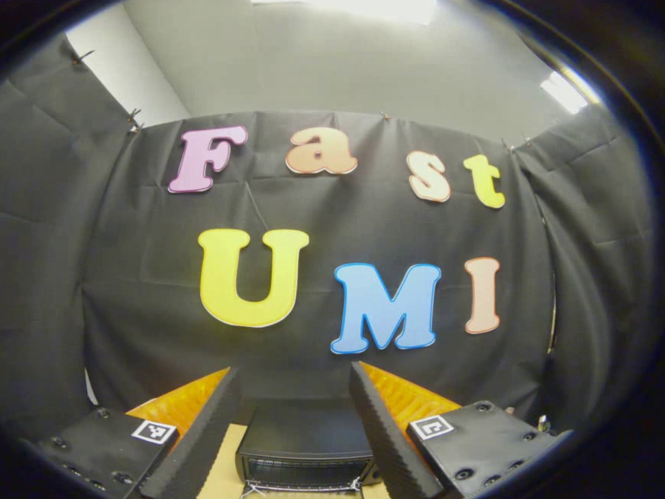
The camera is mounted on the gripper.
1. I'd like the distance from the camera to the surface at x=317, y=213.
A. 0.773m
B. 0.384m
A.
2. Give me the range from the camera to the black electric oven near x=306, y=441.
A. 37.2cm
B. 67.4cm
A.
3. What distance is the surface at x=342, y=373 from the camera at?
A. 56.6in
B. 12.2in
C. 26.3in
C.
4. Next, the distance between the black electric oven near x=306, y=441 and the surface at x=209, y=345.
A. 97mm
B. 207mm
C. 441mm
C.
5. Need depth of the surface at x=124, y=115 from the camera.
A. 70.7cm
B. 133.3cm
A.
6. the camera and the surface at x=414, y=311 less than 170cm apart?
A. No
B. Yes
B.
